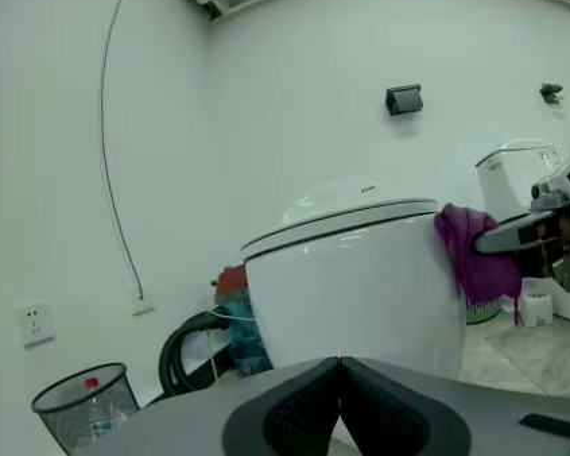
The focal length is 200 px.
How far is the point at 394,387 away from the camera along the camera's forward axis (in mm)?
56

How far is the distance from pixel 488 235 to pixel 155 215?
99.2 centimetres

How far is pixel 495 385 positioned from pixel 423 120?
46.79 inches

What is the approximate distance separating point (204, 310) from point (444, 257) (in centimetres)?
92.9

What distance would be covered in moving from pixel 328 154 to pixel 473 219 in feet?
3.11

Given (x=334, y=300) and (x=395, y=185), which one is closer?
(x=334, y=300)

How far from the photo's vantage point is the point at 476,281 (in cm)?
16.9

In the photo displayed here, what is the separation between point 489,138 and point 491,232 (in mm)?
1159

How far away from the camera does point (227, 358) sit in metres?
0.82

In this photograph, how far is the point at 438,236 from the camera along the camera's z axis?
0.651 ft

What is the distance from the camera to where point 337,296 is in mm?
184

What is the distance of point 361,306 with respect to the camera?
0.583ft

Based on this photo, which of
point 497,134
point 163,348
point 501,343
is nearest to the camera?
point 501,343

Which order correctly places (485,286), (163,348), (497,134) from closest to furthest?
1. (485,286)
2. (163,348)
3. (497,134)

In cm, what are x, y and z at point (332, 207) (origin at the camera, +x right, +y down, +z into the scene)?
(15.7, -7.4, 68.5)

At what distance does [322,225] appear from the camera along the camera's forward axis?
0.19 meters

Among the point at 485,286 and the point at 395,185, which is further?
the point at 395,185

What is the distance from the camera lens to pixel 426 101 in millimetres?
885

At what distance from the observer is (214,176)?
4.102 feet

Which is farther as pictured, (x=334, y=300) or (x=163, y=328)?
(x=163, y=328)

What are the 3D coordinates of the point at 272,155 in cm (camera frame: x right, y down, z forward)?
(-7.5, -40.5, 116.0)

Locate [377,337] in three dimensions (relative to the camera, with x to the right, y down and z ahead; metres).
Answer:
(0.090, 0.111, 0.171)

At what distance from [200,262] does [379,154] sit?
101.7 cm
